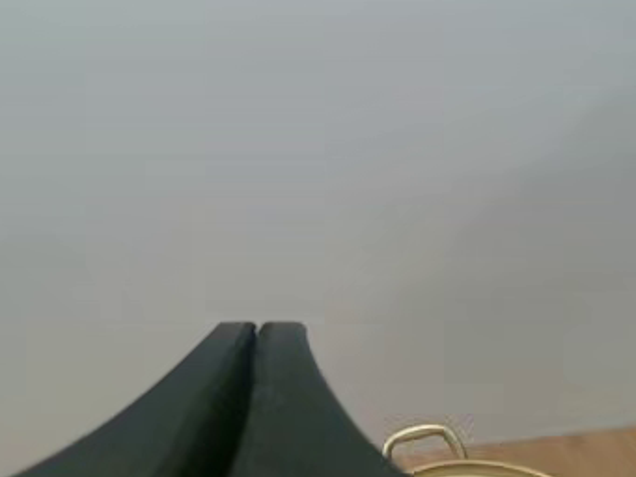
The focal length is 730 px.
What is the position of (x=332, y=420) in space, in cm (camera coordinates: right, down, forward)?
(0.2, 2.1, 8.5)

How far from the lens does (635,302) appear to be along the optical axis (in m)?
0.548

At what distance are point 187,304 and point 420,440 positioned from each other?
214 mm

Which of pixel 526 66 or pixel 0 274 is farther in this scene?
pixel 0 274

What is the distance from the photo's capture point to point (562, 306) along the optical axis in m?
0.546

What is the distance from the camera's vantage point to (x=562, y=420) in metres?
0.580

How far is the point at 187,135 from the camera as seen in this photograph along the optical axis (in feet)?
1.600

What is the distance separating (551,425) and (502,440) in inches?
1.58

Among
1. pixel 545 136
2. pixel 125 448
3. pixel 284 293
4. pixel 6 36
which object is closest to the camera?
pixel 125 448

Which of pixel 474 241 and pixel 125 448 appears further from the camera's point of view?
pixel 474 241

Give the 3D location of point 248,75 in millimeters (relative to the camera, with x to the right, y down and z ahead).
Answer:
(-45, -108, 475)

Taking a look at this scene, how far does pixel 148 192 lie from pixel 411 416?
0.264 meters

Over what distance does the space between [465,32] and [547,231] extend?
158 mm

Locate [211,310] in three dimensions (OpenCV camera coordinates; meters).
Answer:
(-0.077, 0.051, 0.536)

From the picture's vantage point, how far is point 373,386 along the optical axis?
56.4 cm

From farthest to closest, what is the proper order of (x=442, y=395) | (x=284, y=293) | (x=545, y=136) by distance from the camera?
1. (x=442, y=395)
2. (x=284, y=293)
3. (x=545, y=136)

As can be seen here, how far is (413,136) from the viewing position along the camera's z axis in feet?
1.623

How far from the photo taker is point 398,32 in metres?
0.468

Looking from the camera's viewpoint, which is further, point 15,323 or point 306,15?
point 15,323

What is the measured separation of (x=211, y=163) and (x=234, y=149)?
0.018m

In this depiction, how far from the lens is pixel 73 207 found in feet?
1.652

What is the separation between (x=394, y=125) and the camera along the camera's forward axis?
0.491 m

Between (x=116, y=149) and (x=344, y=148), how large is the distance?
0.154 m
